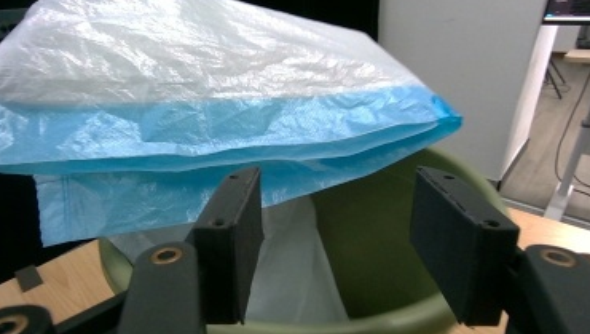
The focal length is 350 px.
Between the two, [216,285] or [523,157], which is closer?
[216,285]

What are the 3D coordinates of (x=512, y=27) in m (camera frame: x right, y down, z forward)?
(0.968, -0.617, 1.510)

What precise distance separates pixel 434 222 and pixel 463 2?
6.023ft

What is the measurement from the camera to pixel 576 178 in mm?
1870

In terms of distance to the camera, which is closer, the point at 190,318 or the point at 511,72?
the point at 190,318

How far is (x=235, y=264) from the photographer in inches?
3.00

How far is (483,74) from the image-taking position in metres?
1.638

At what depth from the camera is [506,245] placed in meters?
0.076

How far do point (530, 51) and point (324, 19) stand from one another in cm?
92.5

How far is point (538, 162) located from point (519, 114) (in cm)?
58.1

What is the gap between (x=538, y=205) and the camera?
5.356ft

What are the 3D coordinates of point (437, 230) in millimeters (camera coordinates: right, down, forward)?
(42, 19, 99)

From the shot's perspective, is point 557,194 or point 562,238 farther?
point 557,194

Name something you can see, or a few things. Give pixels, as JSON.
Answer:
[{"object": "bin", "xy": [369, 246]}]

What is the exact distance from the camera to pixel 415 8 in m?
1.725

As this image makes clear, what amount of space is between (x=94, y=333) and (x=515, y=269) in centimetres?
8.8

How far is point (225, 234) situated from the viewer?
75mm

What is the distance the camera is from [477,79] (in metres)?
1.661
